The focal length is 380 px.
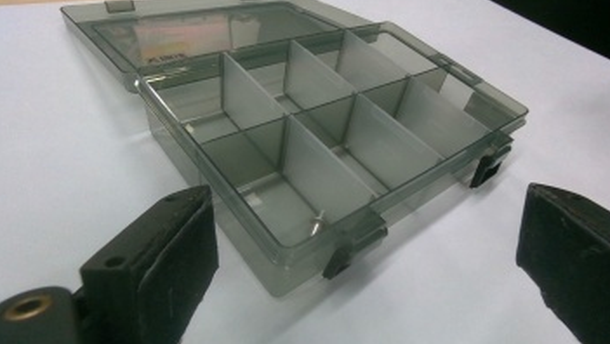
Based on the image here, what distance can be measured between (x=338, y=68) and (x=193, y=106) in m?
0.11

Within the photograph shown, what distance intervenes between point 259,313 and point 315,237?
0.150ft

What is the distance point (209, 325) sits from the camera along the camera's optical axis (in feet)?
0.49

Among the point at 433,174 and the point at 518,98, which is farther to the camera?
the point at 518,98

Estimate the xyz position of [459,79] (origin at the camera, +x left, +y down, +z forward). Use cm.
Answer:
(-11.0, -6.6, 26.2)

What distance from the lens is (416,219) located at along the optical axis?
0.21 metres

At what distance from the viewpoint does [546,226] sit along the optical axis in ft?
0.25

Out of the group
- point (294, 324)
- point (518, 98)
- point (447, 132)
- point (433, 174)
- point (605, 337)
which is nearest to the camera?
point (605, 337)

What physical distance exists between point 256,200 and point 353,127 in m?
0.07

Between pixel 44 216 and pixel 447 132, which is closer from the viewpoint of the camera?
pixel 44 216

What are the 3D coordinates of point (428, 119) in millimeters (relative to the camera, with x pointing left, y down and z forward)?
(-79, -34, 237)

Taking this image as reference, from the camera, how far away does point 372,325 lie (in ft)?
0.52

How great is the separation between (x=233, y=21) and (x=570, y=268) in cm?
32.4

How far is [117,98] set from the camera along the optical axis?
0.786 feet

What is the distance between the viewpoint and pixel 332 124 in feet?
0.71

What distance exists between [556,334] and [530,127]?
18.3cm

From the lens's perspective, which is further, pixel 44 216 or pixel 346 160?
pixel 346 160

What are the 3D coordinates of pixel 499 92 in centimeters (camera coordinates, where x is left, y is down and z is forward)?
(-12.9, -5.3, 24.2)

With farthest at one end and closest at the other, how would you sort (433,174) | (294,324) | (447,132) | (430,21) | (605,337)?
(430,21) → (447,132) → (433,174) → (294,324) → (605,337)

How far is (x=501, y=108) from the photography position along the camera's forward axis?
0.24m

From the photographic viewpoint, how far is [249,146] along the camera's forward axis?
184mm

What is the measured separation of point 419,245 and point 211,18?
0.26m

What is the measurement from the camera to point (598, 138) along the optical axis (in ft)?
0.99
